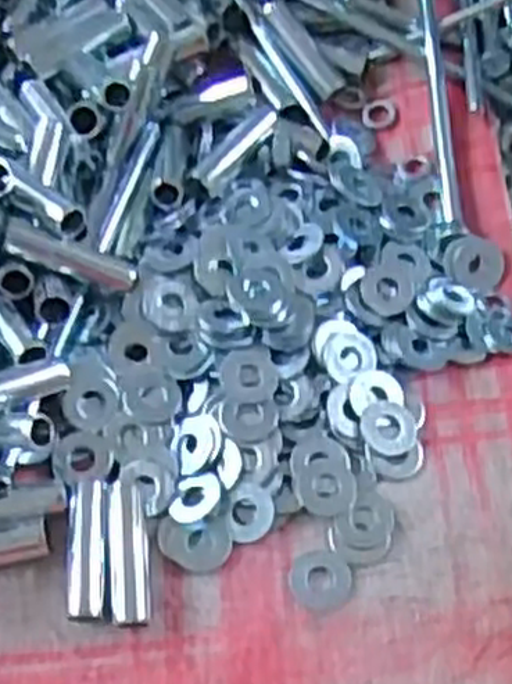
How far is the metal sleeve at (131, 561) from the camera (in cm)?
29.5
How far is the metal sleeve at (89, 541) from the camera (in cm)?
29.5
